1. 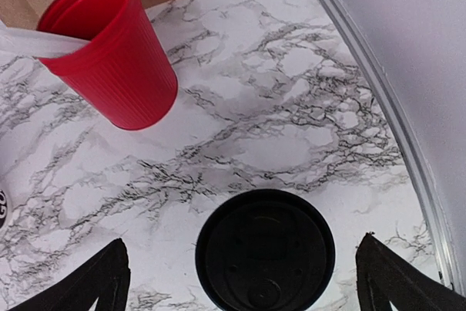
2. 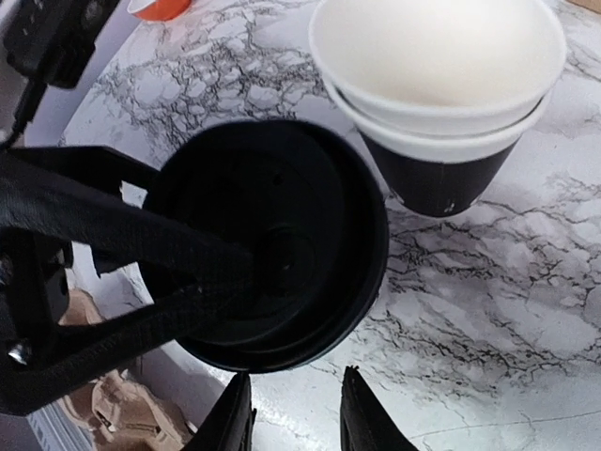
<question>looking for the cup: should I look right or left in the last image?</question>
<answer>right</answer>
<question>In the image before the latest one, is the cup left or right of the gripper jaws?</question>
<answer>left</answer>
